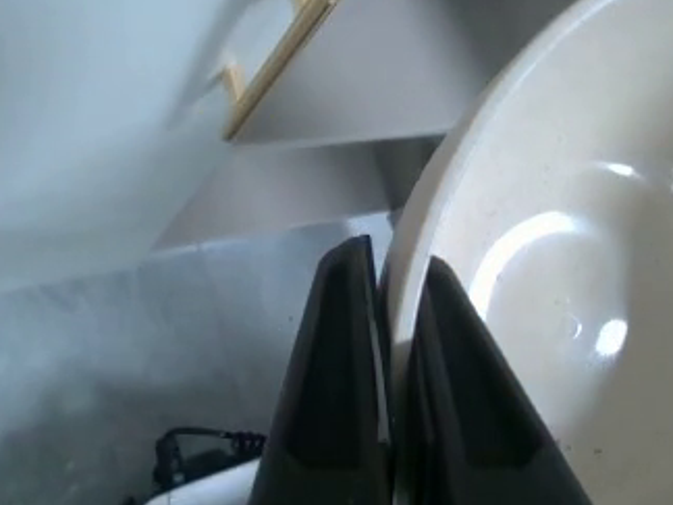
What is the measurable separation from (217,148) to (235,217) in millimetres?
386

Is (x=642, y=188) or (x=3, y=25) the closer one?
(x=642, y=188)

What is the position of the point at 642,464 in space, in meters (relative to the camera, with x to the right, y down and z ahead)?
(0.075, 0.052, 0.162)

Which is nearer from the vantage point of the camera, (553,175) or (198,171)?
(553,175)

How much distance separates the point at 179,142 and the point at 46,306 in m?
0.498

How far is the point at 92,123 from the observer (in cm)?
37.9

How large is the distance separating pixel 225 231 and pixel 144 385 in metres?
0.233

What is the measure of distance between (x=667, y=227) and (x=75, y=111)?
11.64 inches

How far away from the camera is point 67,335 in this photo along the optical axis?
851 millimetres

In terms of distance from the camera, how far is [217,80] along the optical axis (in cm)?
37.4

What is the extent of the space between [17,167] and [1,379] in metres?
0.498

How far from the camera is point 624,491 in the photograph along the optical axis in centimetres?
15.9

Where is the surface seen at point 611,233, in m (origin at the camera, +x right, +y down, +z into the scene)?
(0.066, -0.004, 0.163)

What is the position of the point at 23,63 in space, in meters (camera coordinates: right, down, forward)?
(-0.133, -0.080, 0.293)

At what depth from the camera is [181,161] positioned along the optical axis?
0.491 metres

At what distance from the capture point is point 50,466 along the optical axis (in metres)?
0.814

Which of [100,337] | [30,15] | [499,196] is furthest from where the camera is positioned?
[100,337]

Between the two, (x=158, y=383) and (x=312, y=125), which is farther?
(x=158, y=383)

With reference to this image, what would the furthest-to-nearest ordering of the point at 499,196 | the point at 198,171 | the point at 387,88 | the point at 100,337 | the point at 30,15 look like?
1. the point at 100,337
2. the point at 387,88
3. the point at 198,171
4. the point at 30,15
5. the point at 499,196

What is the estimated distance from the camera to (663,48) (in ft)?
0.436

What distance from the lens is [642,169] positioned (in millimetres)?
158

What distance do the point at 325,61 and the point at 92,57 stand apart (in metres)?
0.370

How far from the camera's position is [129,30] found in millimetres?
293
